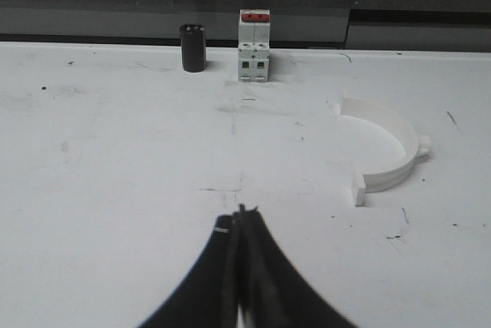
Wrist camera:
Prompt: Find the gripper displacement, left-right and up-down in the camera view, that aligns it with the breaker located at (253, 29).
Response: 1.8cm to the right, 1.7cm up.

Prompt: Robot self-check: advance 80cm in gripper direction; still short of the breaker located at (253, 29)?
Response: No.

